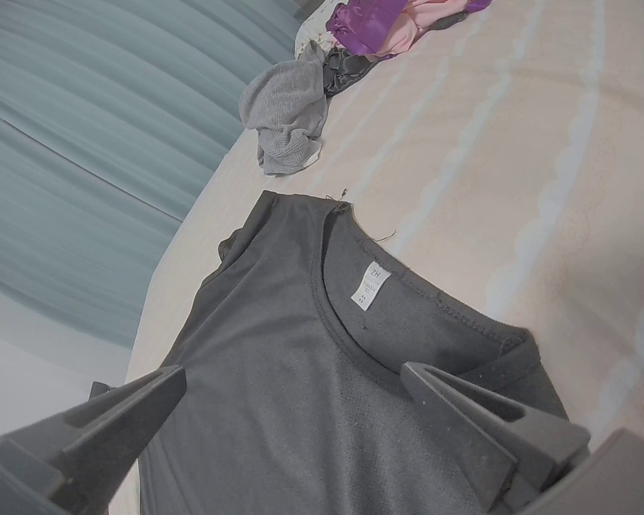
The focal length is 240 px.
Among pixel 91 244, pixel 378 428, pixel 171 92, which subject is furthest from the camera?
pixel 91 244

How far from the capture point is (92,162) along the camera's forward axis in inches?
39.02

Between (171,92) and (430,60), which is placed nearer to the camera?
(430,60)

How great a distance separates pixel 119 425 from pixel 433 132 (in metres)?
0.266

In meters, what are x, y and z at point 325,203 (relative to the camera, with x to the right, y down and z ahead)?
(0.004, -0.054, 0.236)

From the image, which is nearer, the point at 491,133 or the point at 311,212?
the point at 491,133

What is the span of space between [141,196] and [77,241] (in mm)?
678

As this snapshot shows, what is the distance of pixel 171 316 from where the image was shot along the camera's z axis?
0.515 meters

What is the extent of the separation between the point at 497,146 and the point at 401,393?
6.84 inches

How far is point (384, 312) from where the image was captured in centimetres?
15.4

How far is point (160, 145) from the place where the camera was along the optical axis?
114.9 centimetres

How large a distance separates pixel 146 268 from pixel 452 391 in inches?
80.74

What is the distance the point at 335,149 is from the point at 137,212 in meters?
1.620

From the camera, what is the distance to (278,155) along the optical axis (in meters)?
0.314

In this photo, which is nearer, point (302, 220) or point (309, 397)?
point (309, 397)

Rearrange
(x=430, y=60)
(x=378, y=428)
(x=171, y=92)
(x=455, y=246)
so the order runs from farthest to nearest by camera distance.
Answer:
(x=171, y=92)
(x=430, y=60)
(x=455, y=246)
(x=378, y=428)

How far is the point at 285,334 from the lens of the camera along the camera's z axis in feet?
0.676

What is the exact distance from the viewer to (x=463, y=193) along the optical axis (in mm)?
150

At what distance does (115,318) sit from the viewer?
1665 millimetres

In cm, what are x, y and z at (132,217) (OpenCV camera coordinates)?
(-128.8, -27.6, 129.7)

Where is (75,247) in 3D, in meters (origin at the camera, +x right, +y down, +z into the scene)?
(-1.833, -0.063, 1.199)

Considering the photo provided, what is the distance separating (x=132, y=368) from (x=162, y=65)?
155.8 centimetres

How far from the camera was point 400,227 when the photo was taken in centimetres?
17.8
